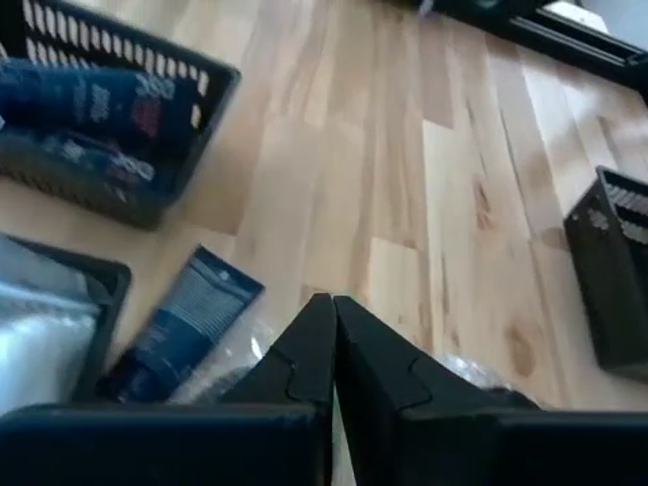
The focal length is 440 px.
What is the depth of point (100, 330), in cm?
17.1
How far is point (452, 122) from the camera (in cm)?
39.6
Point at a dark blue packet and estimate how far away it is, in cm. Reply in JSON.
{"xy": [213, 292], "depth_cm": 23.5}
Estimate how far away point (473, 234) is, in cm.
32.8
